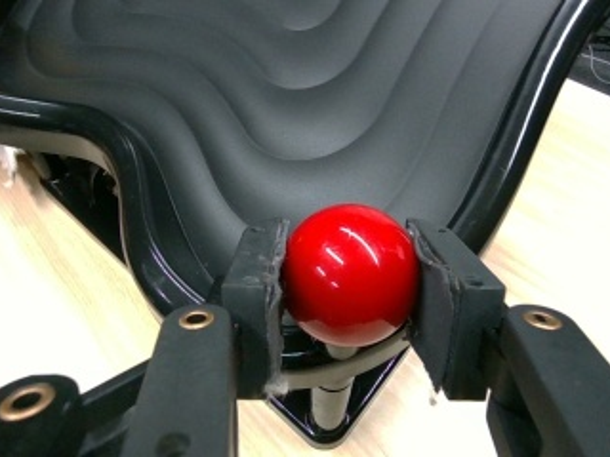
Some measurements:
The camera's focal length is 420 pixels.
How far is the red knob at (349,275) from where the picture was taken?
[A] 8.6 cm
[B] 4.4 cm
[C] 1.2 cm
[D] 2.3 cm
[A] 8.6 cm
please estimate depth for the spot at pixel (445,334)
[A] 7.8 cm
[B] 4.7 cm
[A] 7.8 cm
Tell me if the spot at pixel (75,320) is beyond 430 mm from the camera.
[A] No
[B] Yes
[A] No
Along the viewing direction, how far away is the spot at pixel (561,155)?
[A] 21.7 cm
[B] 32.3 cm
[B] 32.3 cm
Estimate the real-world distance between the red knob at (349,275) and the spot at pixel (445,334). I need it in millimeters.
22 mm
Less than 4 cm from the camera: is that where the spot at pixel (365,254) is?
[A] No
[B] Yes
[A] No
